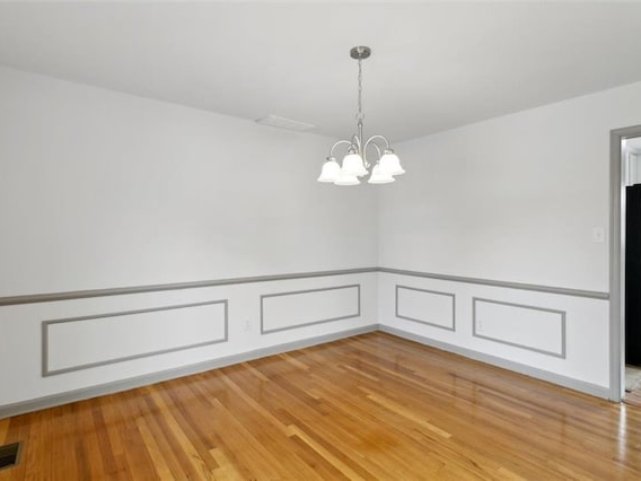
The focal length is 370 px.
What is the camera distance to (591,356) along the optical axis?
10.6 feet

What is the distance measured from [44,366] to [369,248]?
3787 millimetres

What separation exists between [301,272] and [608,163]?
314 centimetres

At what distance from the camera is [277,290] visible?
13.9 feet

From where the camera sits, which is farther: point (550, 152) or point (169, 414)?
point (550, 152)

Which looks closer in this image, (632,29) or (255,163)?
(632,29)

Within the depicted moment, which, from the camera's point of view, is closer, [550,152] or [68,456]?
[68,456]

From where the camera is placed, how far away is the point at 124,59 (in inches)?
101

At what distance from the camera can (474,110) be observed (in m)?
3.65

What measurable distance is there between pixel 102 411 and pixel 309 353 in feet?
6.90

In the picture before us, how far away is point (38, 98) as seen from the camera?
2.84 metres

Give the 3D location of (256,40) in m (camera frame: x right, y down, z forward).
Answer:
(-0.40, -1.27, 2.32)

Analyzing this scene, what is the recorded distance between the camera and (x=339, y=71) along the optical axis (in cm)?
277

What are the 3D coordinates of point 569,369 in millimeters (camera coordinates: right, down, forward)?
(2240, 1165, 3372)

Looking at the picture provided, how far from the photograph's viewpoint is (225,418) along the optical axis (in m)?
2.77

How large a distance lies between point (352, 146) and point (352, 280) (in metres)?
2.84

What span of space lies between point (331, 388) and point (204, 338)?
1.36 metres

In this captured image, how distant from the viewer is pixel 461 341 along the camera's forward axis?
13.9 feet

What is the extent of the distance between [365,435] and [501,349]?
6.72ft

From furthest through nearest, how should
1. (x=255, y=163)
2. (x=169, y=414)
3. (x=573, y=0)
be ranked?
(x=255, y=163) > (x=169, y=414) > (x=573, y=0)

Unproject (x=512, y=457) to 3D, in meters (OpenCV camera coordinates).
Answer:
(1.19, 1.35, 2.32)

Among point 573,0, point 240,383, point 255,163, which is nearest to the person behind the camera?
point 573,0

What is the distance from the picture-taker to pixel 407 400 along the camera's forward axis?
3.08 m
